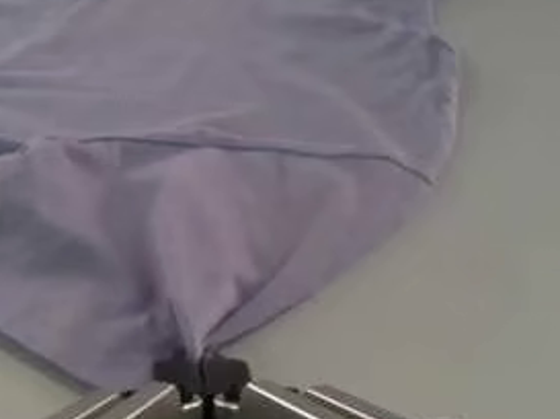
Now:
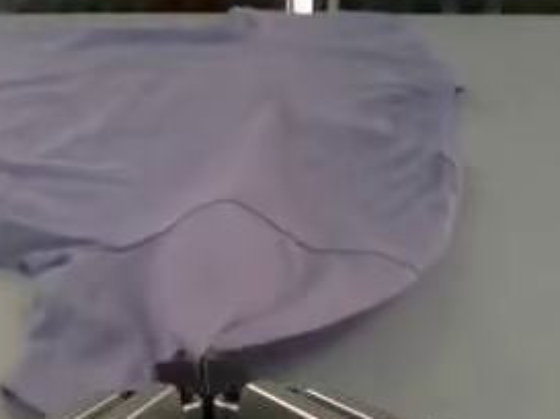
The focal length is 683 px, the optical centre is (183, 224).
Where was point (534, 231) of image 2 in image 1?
[534, 119]
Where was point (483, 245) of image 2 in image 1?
[481, 136]
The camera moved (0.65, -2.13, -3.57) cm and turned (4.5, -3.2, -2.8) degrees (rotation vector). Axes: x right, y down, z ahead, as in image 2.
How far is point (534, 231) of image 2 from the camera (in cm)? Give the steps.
In image 1: (534, 119)
Lens distortion: small
Corrected for the turn = (534, 119) rotated by (-4.5, 3.2, 2.8) degrees = (584, 189)
Disparity in x = 584 - 534 = 50 px
Pixels from centre = 584 - 183 = 401 px
Depth = (focal length · move right - pixels from centre · move ahead) / disparity = (683 · 0.65 - 401 · (-3.57)) / 50 = (443.95 - (-1431.57)) / 50 = 1875.52 / 50 = 37.5 cm
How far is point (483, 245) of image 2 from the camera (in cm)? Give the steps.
In image 1: (481, 136)
Lens distortion: small
Corrected for the turn = (481, 136) rotated by (-4.5, 3.2, 2.8) degrees = (528, 204)
Disparity in x = 528 - 483 = 45 px
Pixels from centre = 528 - 183 = 345 px
Depth = (focal length · move right - pixels from centre · move ahead) / disparity = (683 · 0.65 - 345 · (-3.57)) / 45 = (443.95 - (-1231.65)) / 45 = 1675.6 / 45 = 37.2 cm
